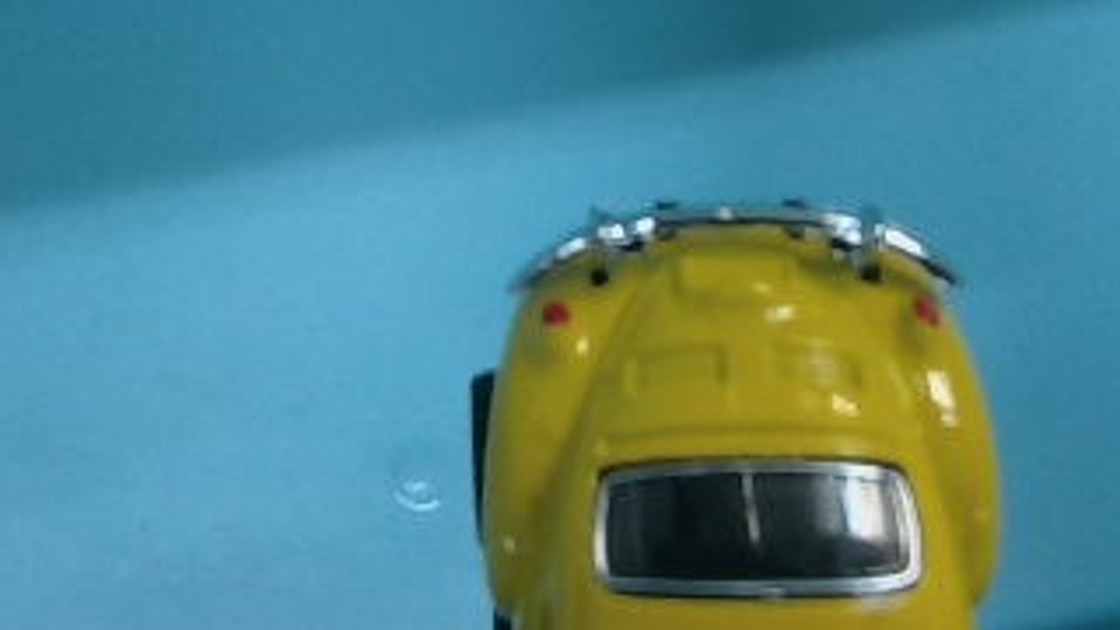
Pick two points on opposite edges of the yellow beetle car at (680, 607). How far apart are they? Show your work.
Real size ≈ 4.3 cm
Edges: (498, 607), (974, 607)
Size in pixels = 974 - 498 = 476 px
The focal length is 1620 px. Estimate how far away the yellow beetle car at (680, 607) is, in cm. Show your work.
Depth = focal length × real size / size in pixels = 1620 × 4.3 / 476 = 14.6 cm
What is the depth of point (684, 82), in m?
0.225
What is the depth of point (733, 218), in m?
0.154
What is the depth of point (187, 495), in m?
0.230
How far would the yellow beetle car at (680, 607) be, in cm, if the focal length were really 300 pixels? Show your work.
Depth = focal length × real size / size in pixels = 300 × 4.3 / 476 = 2.7 cm
